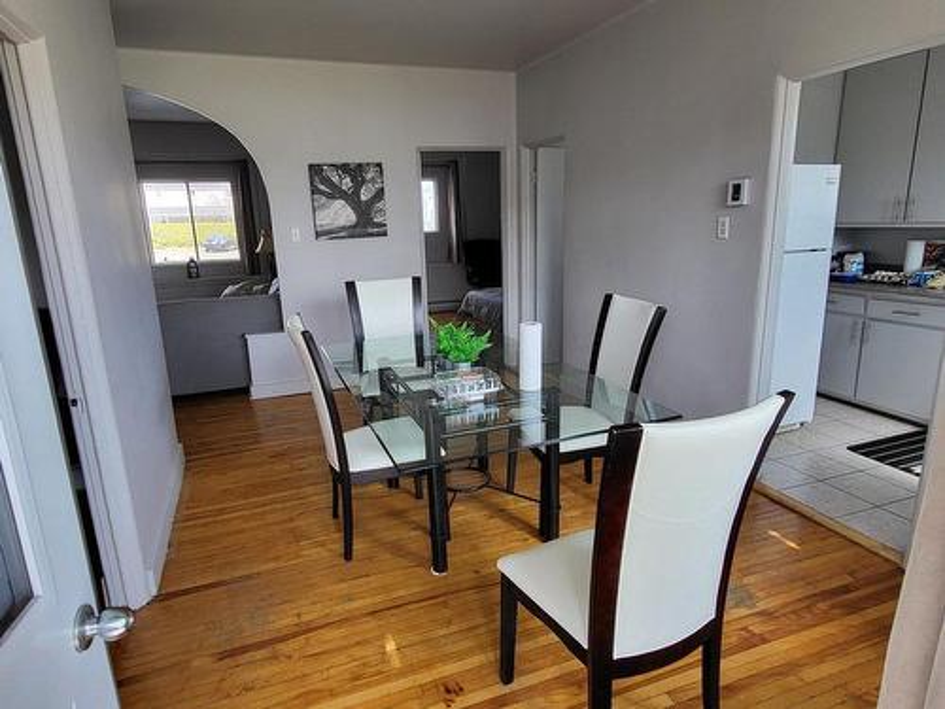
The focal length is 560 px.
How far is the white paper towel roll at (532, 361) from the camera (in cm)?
223.0
